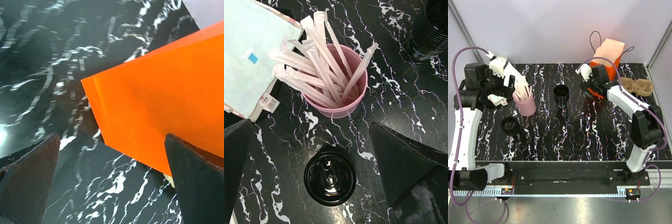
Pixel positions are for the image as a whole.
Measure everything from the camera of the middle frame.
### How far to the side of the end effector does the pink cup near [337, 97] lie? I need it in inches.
It comes to 1.8 in to the right.

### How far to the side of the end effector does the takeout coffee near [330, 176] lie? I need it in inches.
It comes to 1.2 in to the right.

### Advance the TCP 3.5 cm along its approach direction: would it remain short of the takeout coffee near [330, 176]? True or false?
true

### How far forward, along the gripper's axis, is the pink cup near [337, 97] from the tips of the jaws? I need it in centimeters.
Approx. 17.4 cm.

